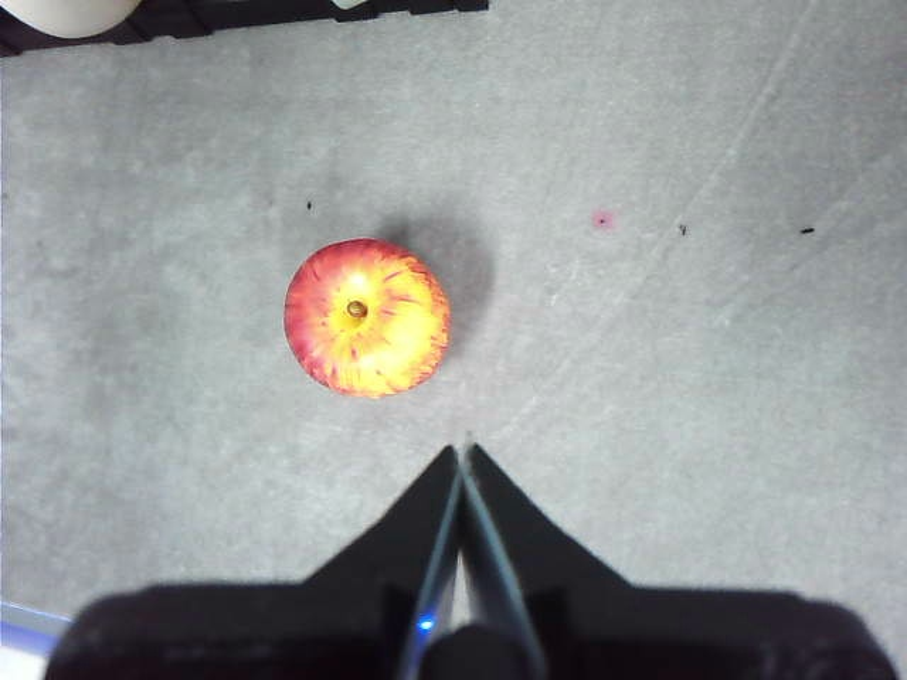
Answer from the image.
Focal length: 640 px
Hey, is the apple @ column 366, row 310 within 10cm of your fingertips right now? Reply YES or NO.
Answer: NO.
